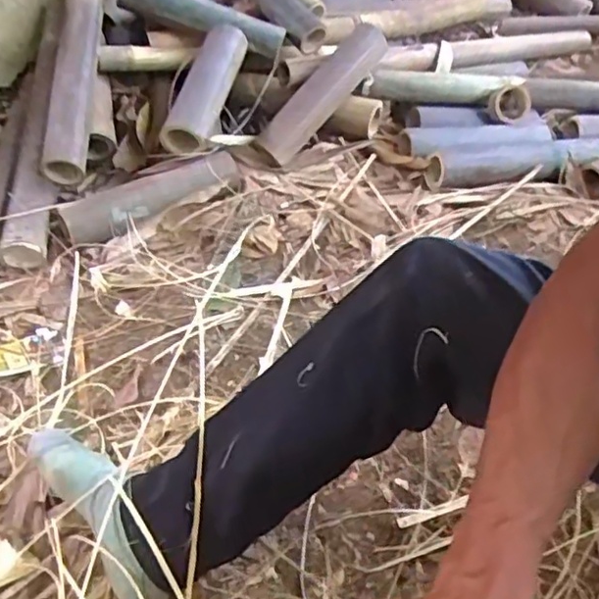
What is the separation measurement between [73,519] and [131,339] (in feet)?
0.959

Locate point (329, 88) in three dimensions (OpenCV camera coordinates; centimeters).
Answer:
(5.8, -40.1, 120.7)

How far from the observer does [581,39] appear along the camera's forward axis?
1673 mm

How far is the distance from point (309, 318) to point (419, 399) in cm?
42.8

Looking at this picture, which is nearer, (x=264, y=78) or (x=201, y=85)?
(x=201, y=85)

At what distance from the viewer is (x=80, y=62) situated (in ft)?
3.645

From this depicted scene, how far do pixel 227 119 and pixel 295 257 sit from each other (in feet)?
1.216

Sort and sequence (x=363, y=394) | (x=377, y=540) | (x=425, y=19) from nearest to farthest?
(x=363, y=394) < (x=377, y=540) < (x=425, y=19)

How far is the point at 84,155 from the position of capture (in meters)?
1.094

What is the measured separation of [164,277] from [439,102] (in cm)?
71.4

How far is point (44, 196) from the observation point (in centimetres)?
105.7

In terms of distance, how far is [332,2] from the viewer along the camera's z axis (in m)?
1.475

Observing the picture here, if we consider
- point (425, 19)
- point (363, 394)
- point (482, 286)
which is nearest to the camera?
point (482, 286)

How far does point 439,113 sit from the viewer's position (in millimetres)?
1326

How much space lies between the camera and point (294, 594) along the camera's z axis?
2.383ft

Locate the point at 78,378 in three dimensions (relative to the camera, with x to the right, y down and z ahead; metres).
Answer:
(-0.309, 0.111, 0.890)

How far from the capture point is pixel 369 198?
1190 millimetres

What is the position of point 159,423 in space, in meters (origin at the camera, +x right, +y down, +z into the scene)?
(-0.184, 0.162, 0.837)

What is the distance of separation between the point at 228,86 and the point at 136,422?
2.283 feet

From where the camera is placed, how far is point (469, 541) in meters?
0.398

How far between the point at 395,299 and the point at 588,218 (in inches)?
30.76

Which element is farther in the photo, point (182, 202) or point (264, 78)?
point (264, 78)
